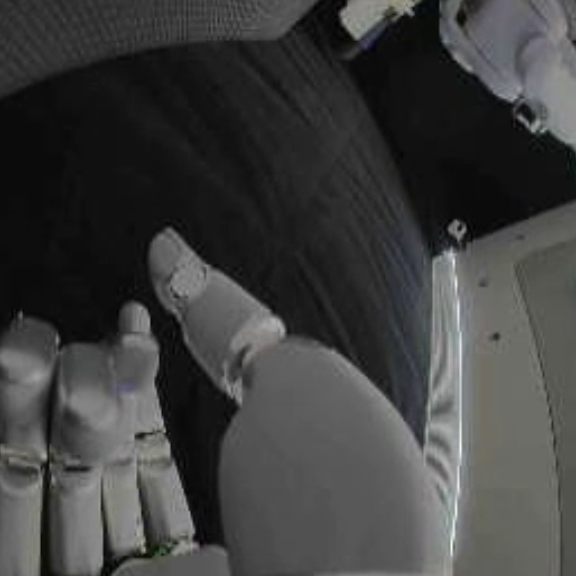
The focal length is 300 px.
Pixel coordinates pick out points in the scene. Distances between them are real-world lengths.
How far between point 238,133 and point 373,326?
956mm

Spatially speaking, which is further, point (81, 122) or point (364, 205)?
point (364, 205)

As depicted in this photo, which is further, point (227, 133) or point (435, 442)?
point (435, 442)

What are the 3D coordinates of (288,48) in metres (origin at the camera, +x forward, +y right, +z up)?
(1.583, 0.064, 1.080)

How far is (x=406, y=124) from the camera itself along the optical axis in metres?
2.533

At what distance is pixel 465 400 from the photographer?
2.005 metres

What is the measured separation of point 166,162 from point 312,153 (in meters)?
0.821

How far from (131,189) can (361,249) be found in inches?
47.21

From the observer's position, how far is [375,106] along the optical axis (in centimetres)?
251.3

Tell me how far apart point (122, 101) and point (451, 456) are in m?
2.266

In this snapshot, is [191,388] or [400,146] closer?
[191,388]

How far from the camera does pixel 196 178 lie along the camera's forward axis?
2.768 ft

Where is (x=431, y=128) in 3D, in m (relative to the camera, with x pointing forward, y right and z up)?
(2.486, 1.267, 1.115)

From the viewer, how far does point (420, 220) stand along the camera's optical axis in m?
2.875

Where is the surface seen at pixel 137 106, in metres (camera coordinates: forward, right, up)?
(0.743, -0.384, 0.432)

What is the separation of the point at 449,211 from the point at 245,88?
2409 mm

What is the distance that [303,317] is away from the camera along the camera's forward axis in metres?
1.086

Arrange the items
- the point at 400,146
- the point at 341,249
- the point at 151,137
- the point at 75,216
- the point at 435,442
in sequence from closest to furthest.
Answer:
the point at 75,216 < the point at 151,137 < the point at 341,249 < the point at 435,442 < the point at 400,146

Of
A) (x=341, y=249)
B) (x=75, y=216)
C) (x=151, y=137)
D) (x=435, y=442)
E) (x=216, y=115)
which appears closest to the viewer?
(x=75, y=216)

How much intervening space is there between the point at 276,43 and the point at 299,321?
1.222 metres

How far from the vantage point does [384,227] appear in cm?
196.2

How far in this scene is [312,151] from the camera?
1435 mm

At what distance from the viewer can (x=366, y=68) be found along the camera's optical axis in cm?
234.8
